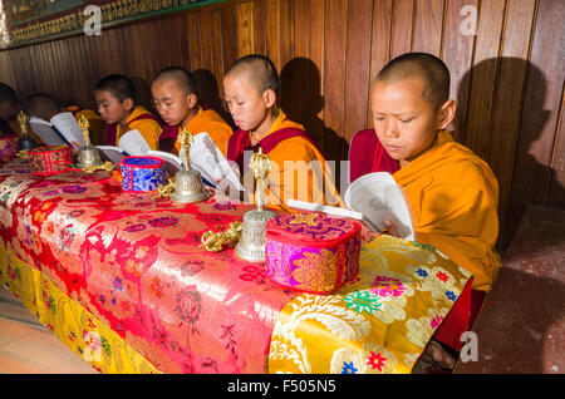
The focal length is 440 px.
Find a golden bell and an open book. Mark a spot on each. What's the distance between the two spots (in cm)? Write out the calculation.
Golden bell: at (187, 175), depth ≈ 97.7 cm
Open book: at (381, 202), depth ≈ 85.5 cm
Difference across the image ≈ 40.4 cm
Depth difference = 97.7 - 85.5 = 12.2 cm
Total distance = sqrt(difference across the image^2 + depth difference^2) = sqrt(40.4^2 + 12.2^2) = 42.2 cm
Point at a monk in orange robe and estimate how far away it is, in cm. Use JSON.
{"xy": [438, 178], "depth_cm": 94.5}
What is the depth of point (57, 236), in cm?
92.8
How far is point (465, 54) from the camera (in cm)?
119.0
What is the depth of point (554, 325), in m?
0.609
